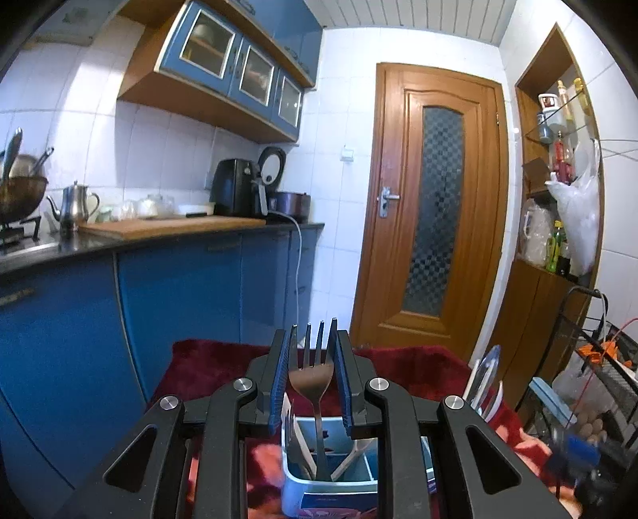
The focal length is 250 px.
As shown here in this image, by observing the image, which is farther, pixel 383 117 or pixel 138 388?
pixel 383 117

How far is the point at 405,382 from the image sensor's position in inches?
15.23

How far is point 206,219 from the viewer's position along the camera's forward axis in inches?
31.58

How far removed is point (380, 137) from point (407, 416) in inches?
60.51

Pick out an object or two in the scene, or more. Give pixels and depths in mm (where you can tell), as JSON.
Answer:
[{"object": "metal fork", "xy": [313, 377], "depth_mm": 109}, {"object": "light blue utensil box", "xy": [297, 485]}, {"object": "wire rack", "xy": [598, 359]}, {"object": "wooden door", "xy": [435, 216], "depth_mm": 1277}]

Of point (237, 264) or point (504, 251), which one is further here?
point (504, 251)

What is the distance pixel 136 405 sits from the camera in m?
0.459

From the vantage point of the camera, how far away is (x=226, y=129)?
3.980 feet

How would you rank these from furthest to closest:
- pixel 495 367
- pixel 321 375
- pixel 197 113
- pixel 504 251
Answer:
1. pixel 504 251
2. pixel 197 113
3. pixel 495 367
4. pixel 321 375

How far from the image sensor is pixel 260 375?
8.4 centimetres

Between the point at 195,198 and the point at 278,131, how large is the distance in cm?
60.3

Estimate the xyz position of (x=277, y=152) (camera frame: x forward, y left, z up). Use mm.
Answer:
(1387, 225, 745)

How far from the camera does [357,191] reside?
1.427 m

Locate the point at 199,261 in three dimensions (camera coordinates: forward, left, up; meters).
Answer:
(0.653, 0.330, 0.031)

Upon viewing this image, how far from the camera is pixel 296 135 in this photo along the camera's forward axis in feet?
4.709

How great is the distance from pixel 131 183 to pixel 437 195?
156.9 centimetres

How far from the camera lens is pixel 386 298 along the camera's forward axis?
1463 millimetres

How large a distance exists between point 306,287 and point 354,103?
49.05 inches
